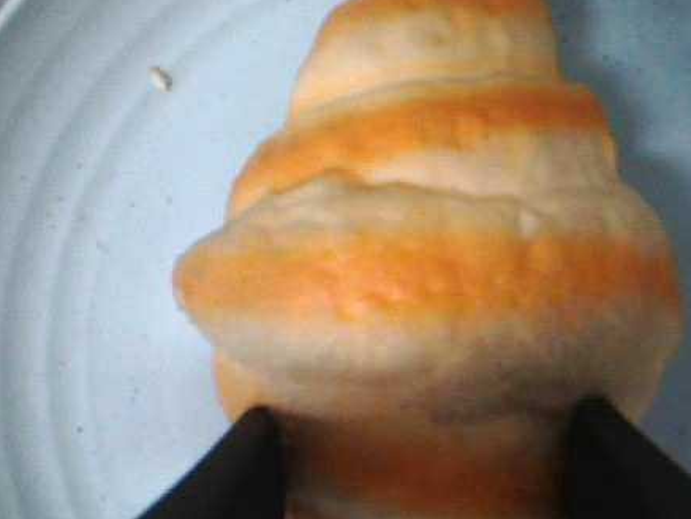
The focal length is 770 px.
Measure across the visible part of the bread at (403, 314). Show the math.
True span ≈ 7.4 cm
Opposite edges: (218, 390), (654, 212)
Span in pixels = √((654 - 218)² + (390 - 212)²) = 471 px
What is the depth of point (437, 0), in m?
0.123
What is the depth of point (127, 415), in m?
0.161
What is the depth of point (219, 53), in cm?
15.9
